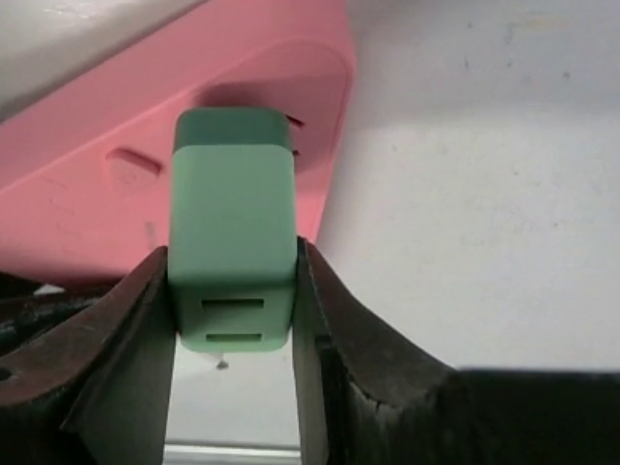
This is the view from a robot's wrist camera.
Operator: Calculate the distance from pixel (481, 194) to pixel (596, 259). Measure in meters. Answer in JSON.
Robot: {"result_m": 0.061}
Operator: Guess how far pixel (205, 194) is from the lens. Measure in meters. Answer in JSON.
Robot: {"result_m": 0.127}
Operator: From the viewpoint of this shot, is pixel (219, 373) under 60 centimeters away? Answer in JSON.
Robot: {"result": true}
